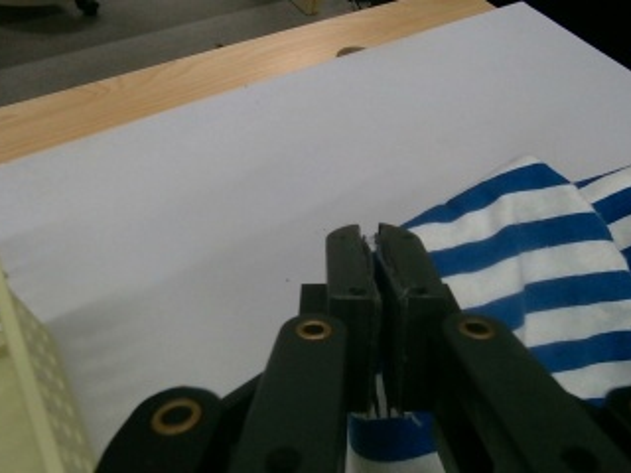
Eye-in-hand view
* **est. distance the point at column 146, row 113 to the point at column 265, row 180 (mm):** 148
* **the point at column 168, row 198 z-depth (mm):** 317
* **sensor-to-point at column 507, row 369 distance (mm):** 61
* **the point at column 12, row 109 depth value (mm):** 384
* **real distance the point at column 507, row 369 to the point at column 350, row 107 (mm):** 359
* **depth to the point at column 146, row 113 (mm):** 396
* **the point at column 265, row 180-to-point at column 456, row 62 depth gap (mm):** 116
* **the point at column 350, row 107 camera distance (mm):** 393
